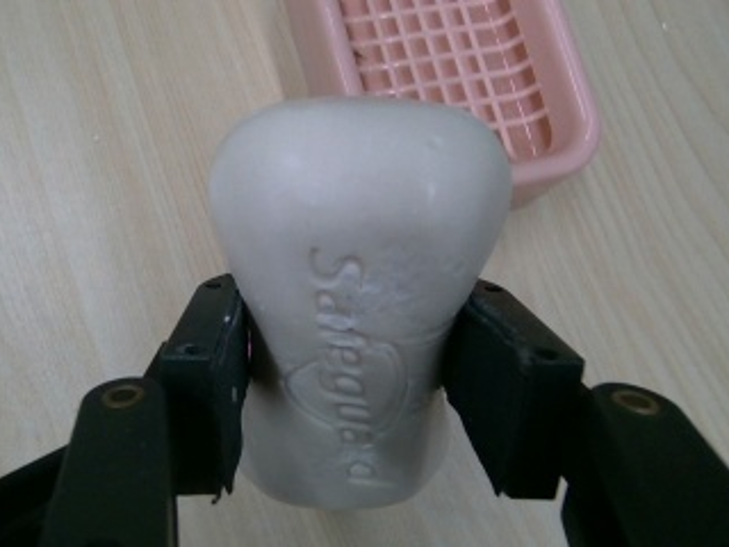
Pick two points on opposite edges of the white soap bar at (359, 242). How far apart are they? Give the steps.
Real size: about 6.9 cm
Edge pixels: (359, 99), (359, 507)
Apparent size = 507 - 99 = 408 px
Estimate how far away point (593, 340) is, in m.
0.183
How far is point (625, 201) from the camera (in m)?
0.194
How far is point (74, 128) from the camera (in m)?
0.176
